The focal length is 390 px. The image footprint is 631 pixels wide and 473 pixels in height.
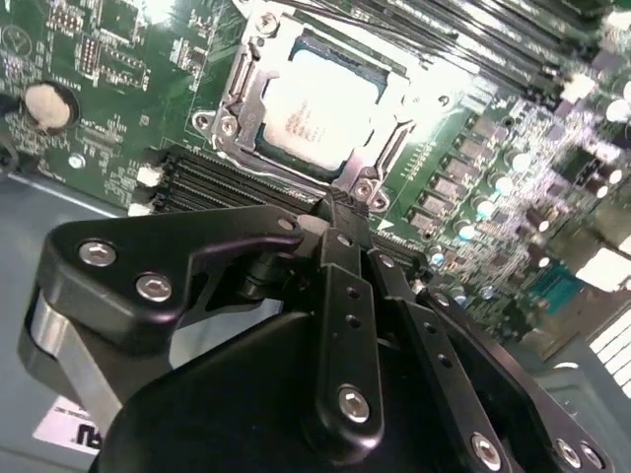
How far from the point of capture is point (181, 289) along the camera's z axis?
72mm

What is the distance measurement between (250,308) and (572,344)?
174 mm

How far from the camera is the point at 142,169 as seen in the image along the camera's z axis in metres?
0.177

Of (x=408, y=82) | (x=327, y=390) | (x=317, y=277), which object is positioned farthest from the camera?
(x=408, y=82)

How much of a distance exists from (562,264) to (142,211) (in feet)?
0.716

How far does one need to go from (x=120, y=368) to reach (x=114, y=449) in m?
0.018

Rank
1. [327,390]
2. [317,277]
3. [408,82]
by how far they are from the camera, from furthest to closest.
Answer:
[408,82] → [317,277] → [327,390]

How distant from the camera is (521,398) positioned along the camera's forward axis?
8.9cm

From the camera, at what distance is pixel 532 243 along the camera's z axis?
0.670 ft

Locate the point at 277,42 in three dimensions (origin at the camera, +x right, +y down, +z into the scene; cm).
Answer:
(-1.5, -7.8, 15.7)

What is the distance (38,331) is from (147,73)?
136mm

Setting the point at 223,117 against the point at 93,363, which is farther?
the point at 223,117

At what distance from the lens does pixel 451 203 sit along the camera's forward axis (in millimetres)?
195

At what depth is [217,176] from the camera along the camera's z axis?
0.632 feet

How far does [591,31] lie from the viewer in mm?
150

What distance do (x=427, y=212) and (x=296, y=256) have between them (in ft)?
0.358

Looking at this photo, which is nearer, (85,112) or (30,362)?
(30,362)

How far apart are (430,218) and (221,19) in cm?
13.0

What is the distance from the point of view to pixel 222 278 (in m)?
0.106

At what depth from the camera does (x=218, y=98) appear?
0.176 meters

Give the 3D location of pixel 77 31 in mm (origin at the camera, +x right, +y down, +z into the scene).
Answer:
(-101, -87, 165)

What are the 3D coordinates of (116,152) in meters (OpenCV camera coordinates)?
(-0.097, -0.041, 0.191)
